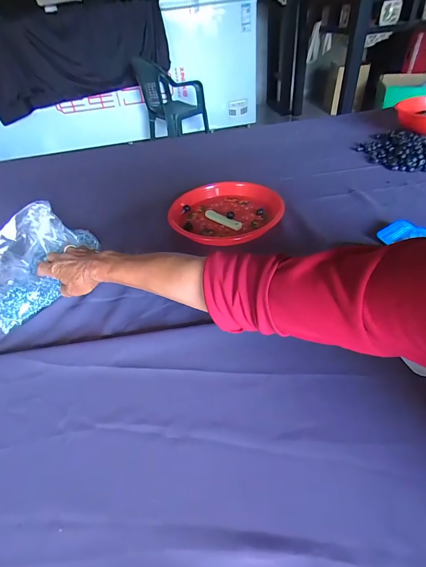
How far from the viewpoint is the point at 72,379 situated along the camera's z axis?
0.38 meters

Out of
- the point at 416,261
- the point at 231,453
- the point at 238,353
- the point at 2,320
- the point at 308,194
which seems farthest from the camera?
the point at 308,194

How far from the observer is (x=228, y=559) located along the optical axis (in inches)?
9.68

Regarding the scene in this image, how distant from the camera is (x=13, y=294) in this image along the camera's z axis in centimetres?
47.9

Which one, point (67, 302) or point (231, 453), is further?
point (67, 302)

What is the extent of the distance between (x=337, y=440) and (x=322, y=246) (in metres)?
0.40

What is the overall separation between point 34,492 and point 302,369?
0.31m

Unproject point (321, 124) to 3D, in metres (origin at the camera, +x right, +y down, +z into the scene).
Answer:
(0.371, -0.541, 1.027)

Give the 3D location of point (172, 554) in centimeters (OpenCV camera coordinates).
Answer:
(-3.4, 22.6, 25.1)

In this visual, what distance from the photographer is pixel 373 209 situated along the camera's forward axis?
2.094ft

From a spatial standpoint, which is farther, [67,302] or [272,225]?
[272,225]

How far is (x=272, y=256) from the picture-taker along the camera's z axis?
29.6cm

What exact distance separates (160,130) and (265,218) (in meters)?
2.10

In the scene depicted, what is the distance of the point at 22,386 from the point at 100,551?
0.21 m

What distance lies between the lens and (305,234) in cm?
61.8

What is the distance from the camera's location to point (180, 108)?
8.061ft

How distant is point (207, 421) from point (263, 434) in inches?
2.40

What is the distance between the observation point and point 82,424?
0.34 meters

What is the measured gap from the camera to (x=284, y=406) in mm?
335

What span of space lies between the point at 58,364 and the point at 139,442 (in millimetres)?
162

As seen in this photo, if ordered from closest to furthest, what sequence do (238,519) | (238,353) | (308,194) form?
(238,519)
(238,353)
(308,194)

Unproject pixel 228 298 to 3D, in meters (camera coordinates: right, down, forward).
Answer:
(0.016, 0.015, 0.308)

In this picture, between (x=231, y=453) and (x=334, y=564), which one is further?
(x=231, y=453)
